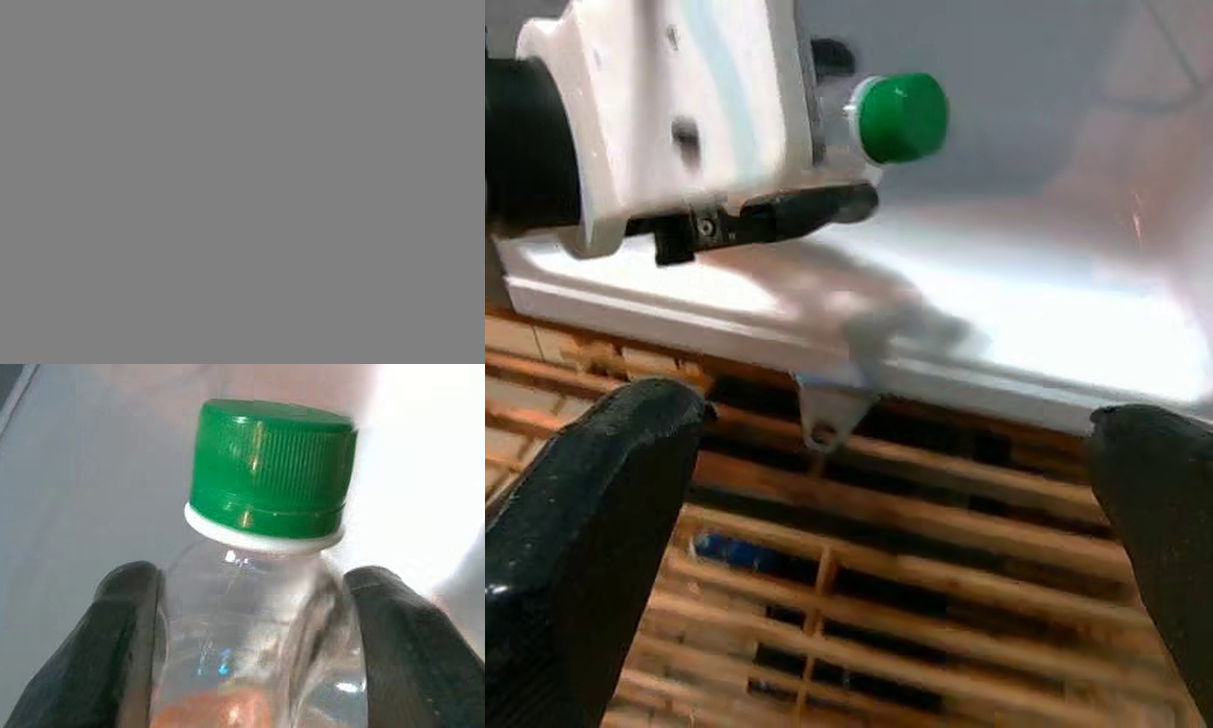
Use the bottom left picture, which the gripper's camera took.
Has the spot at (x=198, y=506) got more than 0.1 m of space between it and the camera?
No
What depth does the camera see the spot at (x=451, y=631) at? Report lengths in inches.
2.8 in
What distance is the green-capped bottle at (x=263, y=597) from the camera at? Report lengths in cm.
8.3 cm
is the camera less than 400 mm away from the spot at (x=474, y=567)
Yes
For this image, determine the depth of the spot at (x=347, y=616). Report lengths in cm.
8.7 cm
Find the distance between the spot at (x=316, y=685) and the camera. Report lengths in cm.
8.8 cm
